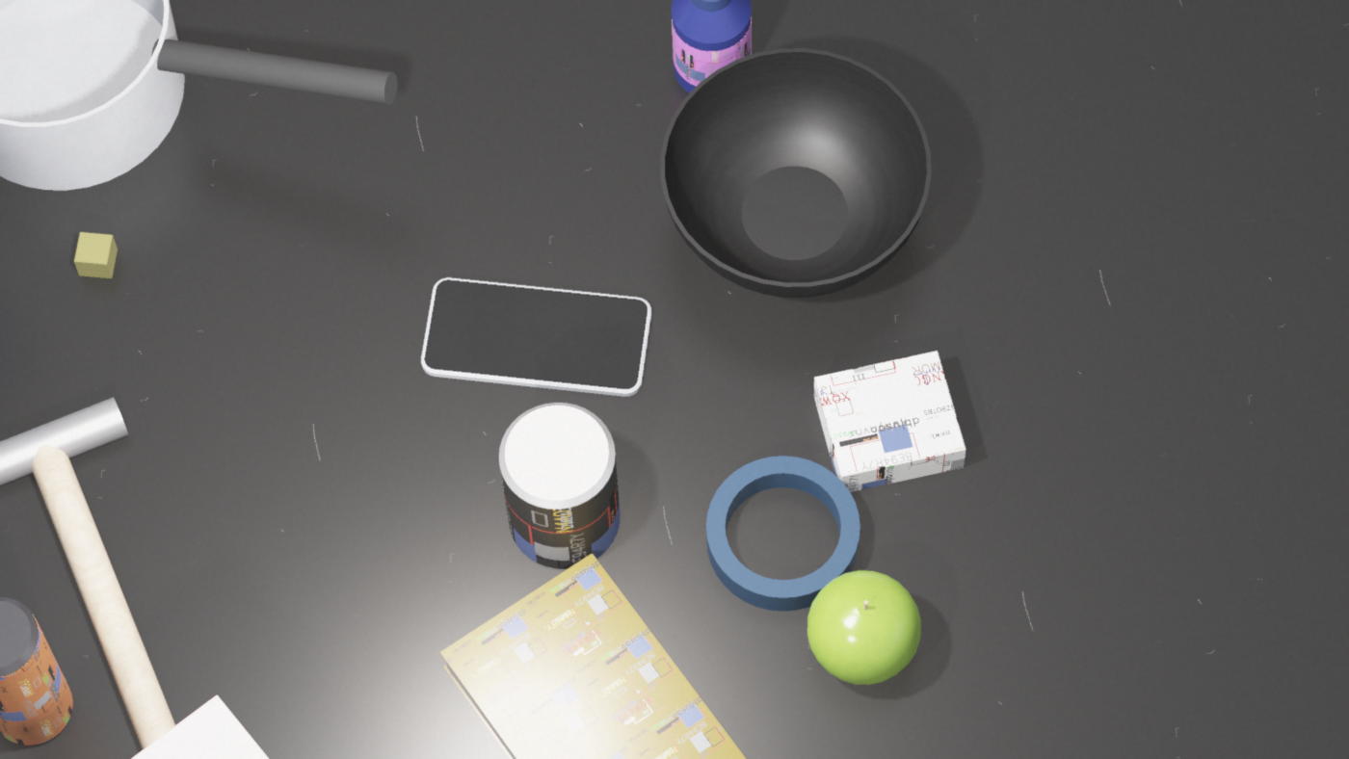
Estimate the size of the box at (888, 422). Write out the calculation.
True span ≈ 8.7 cm
Opposite edges: (825, 436), (953, 408)
Span in the image = √((953 - 825)² + (436 - 408)²) = 131 px
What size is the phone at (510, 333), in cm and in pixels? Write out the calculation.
True span ≈ 15.0 cm
Opposite edges: (426, 325), (646, 348)
Span in the image = √((646 - 426)² + (348 - 325)²) = 221 px
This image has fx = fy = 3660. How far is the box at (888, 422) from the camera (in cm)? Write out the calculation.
Depth = focal length × true span / span in the image = 3660 × 8.7 / 131 = 243.1 cm
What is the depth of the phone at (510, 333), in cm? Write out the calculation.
Depth = focal length × true span / span in the image = 3660 × 15.0 / 221 = 248.4 cm
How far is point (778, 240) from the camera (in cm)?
250.8
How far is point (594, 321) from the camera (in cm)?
248.0
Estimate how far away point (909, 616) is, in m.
2.333
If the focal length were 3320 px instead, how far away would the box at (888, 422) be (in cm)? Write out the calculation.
Depth = focal length × true span / span in the image = 3320 × 8.7 / 131 = 220.5 cm
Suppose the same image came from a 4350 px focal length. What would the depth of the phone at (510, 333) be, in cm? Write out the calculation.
Depth = focal length × true span / span in the image = 4350 × 15.0 / 221 = 295.2 cm
